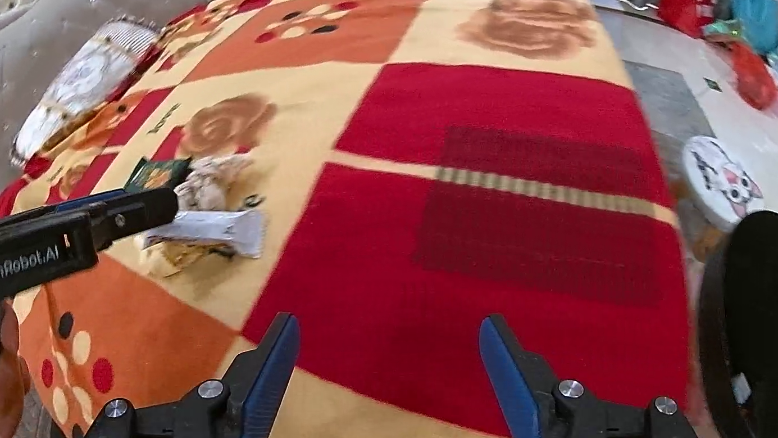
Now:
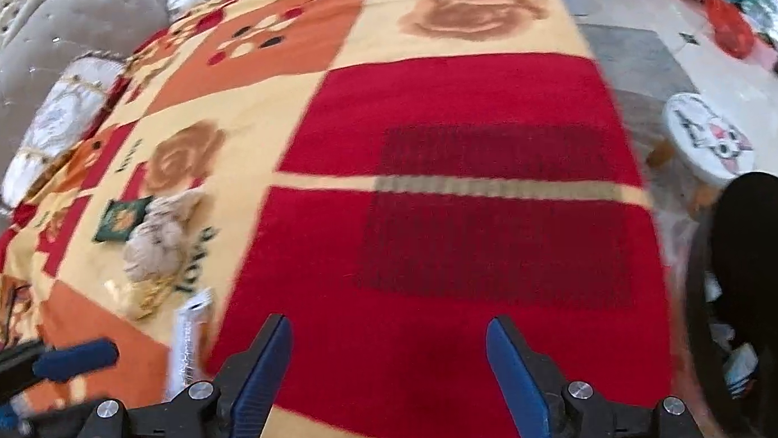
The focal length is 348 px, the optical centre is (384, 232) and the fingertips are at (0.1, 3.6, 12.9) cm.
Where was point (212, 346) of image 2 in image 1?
[251, 309]
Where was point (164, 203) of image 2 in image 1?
[207, 164]
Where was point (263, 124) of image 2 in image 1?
[318, 104]
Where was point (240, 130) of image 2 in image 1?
[292, 106]
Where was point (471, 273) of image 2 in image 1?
[521, 264]
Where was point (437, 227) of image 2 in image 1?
[491, 219]
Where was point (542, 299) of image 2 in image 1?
[582, 294]
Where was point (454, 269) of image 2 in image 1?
[505, 258]
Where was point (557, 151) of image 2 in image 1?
[600, 166]
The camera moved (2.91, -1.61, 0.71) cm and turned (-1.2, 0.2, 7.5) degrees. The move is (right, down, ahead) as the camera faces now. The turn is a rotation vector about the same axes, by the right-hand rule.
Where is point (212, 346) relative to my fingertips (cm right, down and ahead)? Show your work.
Same point in image 1: (251, 309)
Lens distortion: too large to triangulate
Depth ≈ 17.7 cm
Right of the camera ≈ -10.0 cm
Down from the camera ≈ 6.6 cm
Offset = (right, down, depth) - fingertips = (-10.0, 6.6, 17.7) - (0.1, 3.6, 12.9) = (-10.1, 3.0, 4.8) cm
Would closing now pinch that exact spot? no
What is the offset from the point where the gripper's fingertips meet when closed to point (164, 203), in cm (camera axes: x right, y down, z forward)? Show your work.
Same point in image 1: (207, 164)
Lens distortion: too large to triangulate
Depth ≈ 21.8 cm
Right of the camera ≈ -16.2 cm
Down from the camera ≈ -2.1 cm
Offset = (right, down, depth) - fingertips = (-16.2, -2.1, 21.8) - (0.1, 3.6, 12.9) = (-16.3, -5.7, 8.9) cm
Would closing now pinch that exact spot? no
